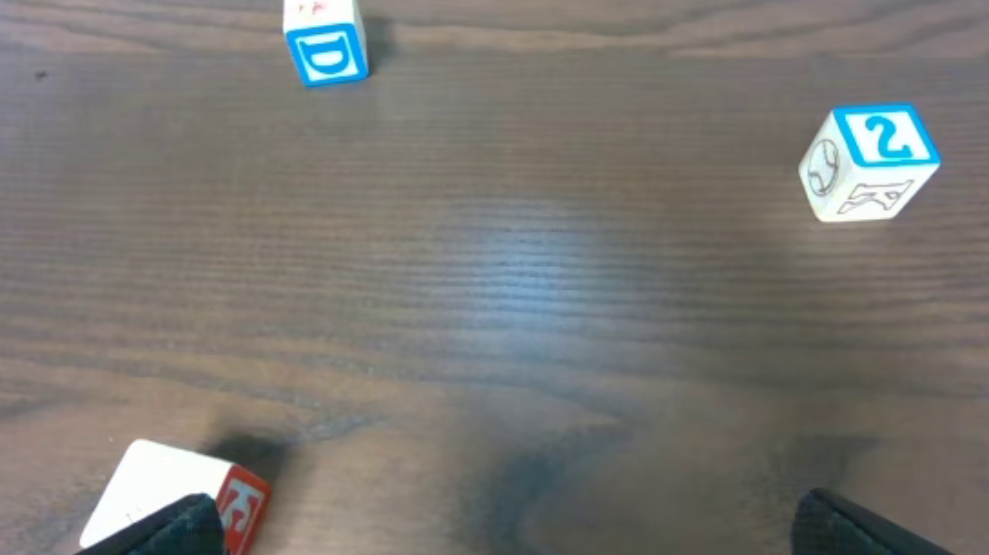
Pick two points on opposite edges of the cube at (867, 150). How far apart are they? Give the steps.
Real size ~ 4.0 cm
Opposite edges: (865, 108), (872, 218)
Apparent size = sqrt((872 - 865)**2 + (218 - 108)**2) = 110 px
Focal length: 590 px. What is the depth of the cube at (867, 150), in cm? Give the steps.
Depth = focal length * real size / apparent size = 590 * 4.0 / 110 = 21.5 cm
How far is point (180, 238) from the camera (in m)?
0.231
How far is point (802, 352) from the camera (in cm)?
19.9
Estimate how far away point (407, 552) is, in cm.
17.4
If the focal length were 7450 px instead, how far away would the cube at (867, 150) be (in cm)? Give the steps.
Depth = focal length * real size / apparent size = 7450 * 4.0 / 110 = 270.9 cm
